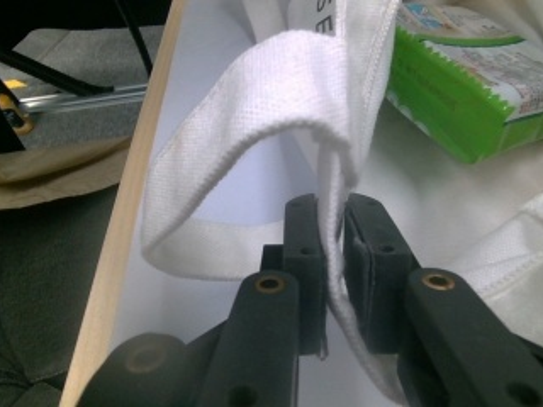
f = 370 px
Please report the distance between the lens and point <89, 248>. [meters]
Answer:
0.289 m
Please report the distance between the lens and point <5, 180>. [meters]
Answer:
0.317 m
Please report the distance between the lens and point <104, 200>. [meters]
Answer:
0.313 m
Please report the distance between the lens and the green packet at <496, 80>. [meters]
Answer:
0.138 m
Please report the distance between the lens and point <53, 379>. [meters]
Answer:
0.239 m
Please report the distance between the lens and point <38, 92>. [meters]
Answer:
1.314 m
